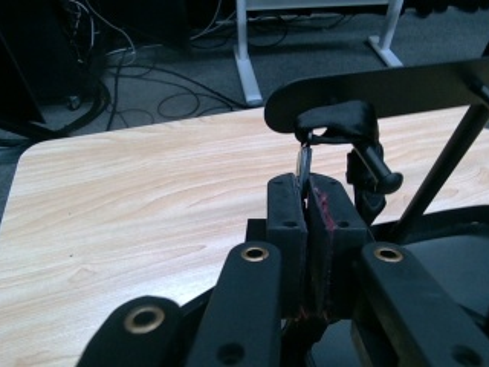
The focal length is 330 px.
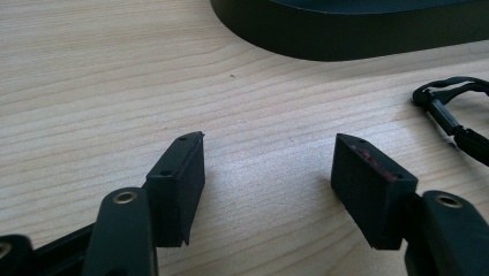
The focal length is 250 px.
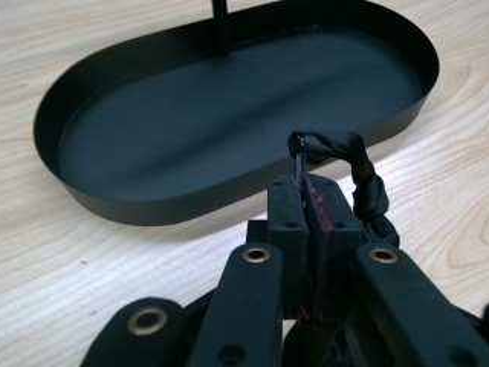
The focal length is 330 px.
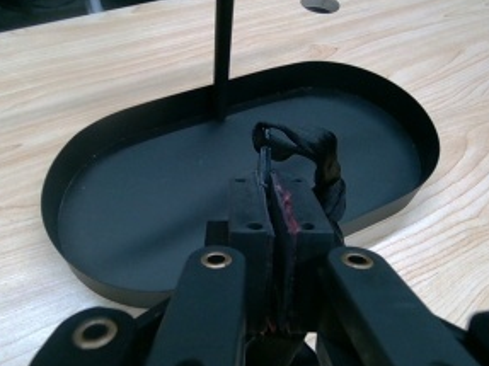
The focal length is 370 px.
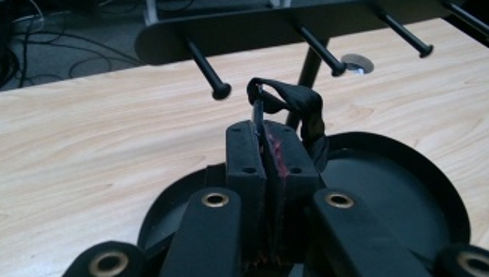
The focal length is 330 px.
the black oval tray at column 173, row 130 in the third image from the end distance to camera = 0.249 metres
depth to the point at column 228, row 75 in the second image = 0.138 metres
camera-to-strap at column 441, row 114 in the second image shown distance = 0.117 metres
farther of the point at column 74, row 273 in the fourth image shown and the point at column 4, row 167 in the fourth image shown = The point at column 4, row 167 in the fourth image shown
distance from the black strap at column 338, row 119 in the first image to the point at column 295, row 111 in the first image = 0.013 metres
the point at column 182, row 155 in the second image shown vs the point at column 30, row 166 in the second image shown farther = The point at column 30, row 166 in the second image shown
